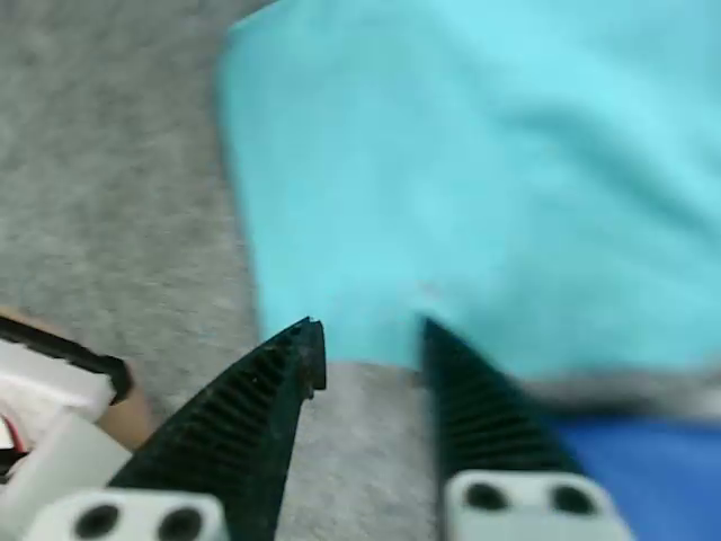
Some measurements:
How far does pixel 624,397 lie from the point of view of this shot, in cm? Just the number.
20.0

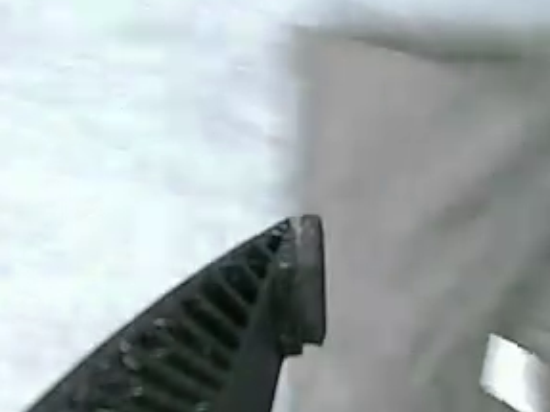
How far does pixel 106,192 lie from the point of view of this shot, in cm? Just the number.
26.4

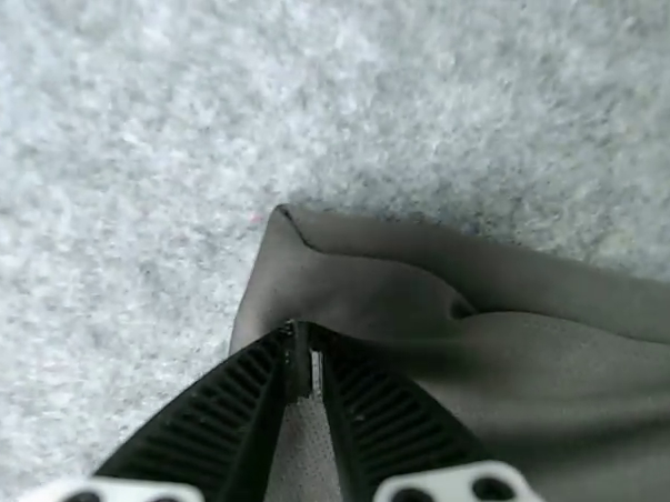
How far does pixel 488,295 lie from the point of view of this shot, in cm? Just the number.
11.5

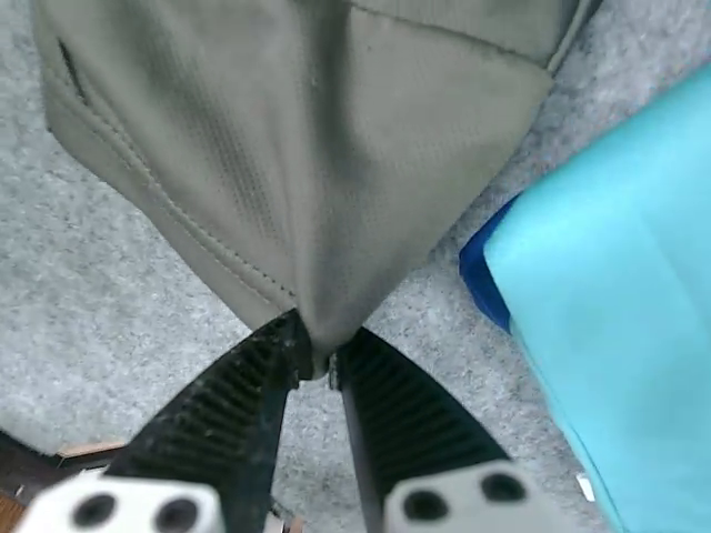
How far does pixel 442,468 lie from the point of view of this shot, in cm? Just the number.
8.4

